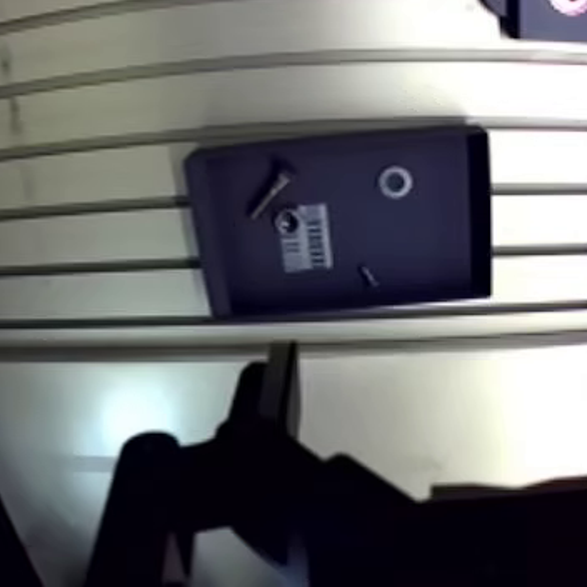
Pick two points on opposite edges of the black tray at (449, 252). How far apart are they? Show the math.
True size ~ 20.9 cm
Edge pixels: (195, 238), (489, 207)
Size in pixels = sqrt((489 - 195)**2 + (238 - 207)**2) = 296 px
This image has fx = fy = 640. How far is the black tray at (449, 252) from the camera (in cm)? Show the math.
Distance from the camera = focal length * true size / size in pixels = 640 * 20.9 / 296 = 45.2 cm
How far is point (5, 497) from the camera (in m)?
0.57
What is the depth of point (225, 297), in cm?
46.7
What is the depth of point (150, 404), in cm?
52.2
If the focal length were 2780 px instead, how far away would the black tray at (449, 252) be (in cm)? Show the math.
Distance from the camera = focal length * true size / size in pixels = 2780 * 20.9 / 296 = 196.3 cm
